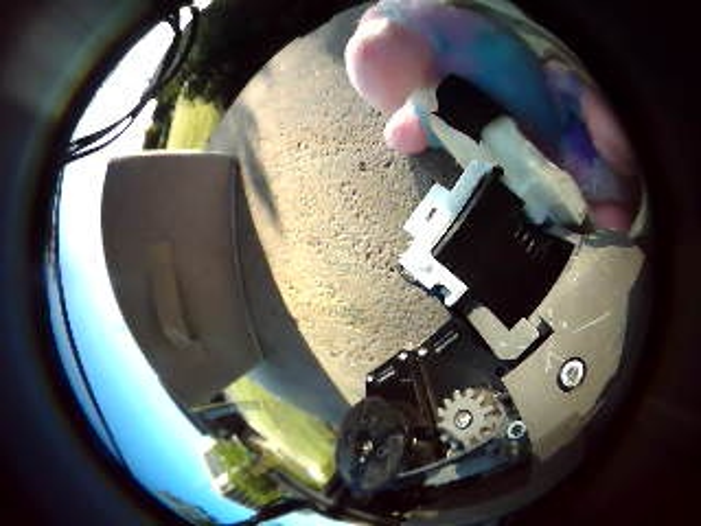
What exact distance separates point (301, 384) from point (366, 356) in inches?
6.82

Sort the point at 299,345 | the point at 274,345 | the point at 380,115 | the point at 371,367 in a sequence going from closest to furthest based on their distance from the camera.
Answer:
the point at 380,115, the point at 371,367, the point at 299,345, the point at 274,345

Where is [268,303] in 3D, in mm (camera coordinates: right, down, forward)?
(-96, 53, 183)

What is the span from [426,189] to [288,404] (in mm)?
504

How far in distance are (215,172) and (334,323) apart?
0.20 metres

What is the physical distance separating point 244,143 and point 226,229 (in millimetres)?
104

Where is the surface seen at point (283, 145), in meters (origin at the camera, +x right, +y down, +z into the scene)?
(-0.057, -0.098, 0.121)

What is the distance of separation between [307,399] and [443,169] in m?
0.37

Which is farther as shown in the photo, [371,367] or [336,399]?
[336,399]

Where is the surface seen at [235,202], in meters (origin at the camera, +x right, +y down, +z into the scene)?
(-0.137, -0.069, 0.171)

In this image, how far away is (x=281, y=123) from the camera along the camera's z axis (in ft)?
0.38

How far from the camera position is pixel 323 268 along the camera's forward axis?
0.13 metres

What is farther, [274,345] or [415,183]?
[274,345]

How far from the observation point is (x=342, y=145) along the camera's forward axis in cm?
9.7

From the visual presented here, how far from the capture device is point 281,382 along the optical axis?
10.48 inches

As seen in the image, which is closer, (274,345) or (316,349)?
(316,349)

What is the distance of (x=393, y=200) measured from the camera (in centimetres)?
9.1

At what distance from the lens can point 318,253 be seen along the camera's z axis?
5.00 inches

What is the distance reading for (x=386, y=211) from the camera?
0.311ft

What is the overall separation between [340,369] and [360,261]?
0.404 feet

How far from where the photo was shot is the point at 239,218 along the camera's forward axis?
17.5cm

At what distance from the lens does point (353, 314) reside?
12.6 cm

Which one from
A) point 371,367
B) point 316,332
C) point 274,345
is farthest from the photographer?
point 274,345
